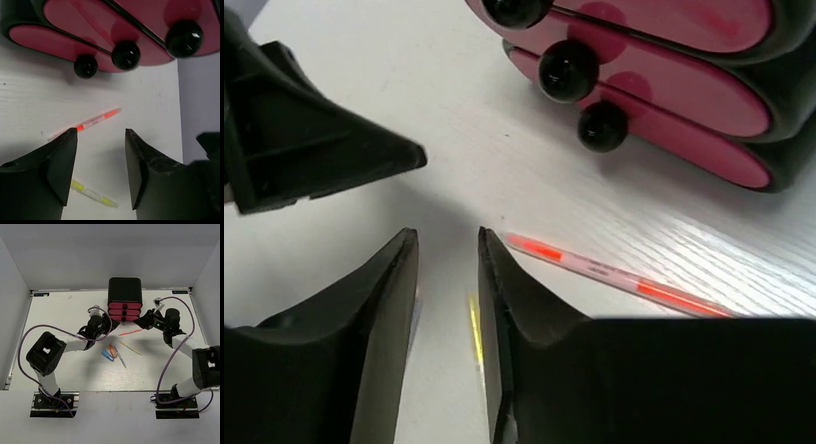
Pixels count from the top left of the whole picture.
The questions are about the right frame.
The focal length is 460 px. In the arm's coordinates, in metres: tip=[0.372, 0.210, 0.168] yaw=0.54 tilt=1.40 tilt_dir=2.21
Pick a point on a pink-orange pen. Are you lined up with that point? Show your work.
Pink-orange pen: at (618, 275)
Going straight down, the gripper lands at: (590, 323)
Error right in the picture ≈ 0.022 m
Error up in the picture ≈ 0.024 m
Picture right, in the arm's axes = (cos(yaw), sin(yaw)) = (cos(0.54), sin(0.54)) = (0.858, 0.514)
Picture up, in the arm's axes = (-sin(yaw), cos(yaw)) = (-0.514, 0.858)
Move = error right × picture right + error up × picture up = 0.022 × (0.858, 0.514) + 0.024 × (-0.514, 0.858) = (0.007, 0.032) m
New position = tip + move = (0.372, 0.210) + (0.007, 0.032) = (0.379, 0.242) m
Distance to move = √(0.007² + 0.032²) = 0.033 m
Lined up (within 0.02 m)? 0.033 ≥ 0.02, so no
